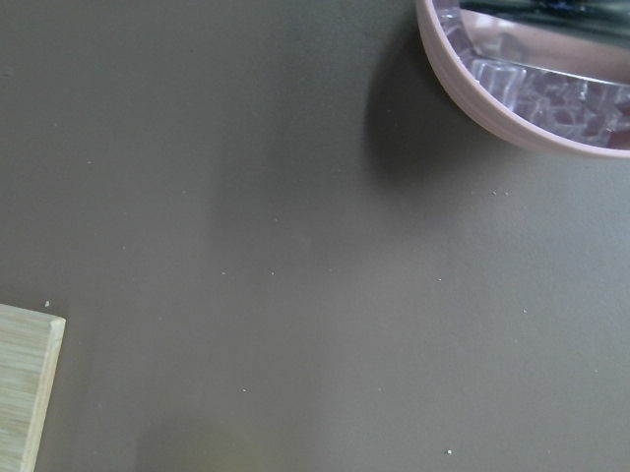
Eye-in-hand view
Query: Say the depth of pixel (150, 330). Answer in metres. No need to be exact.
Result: Looks like 0.30 m.
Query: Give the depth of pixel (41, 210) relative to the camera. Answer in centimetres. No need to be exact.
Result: Approximately 31 cm.
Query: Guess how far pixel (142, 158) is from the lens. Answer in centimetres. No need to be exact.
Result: Around 31 cm.
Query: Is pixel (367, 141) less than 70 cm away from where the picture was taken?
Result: yep
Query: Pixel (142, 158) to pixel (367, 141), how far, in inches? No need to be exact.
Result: Somewhere around 6 in.
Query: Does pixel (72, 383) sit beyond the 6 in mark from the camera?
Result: yep
